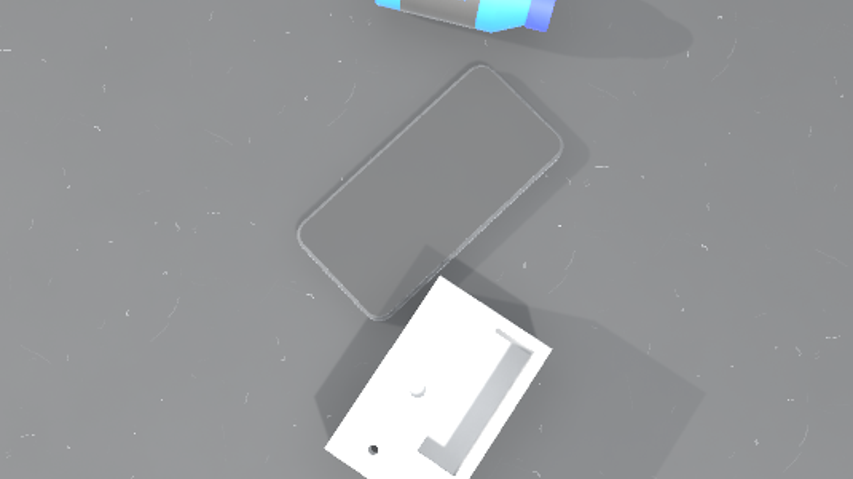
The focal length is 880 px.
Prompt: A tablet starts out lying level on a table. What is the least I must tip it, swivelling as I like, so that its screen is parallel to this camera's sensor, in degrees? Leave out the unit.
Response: 12

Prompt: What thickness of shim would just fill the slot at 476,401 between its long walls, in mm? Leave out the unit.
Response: 24

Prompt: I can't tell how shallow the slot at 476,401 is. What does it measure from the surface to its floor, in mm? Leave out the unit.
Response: 21

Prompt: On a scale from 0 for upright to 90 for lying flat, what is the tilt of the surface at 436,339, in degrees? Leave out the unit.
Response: 90

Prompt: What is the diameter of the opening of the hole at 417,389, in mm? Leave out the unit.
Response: 9

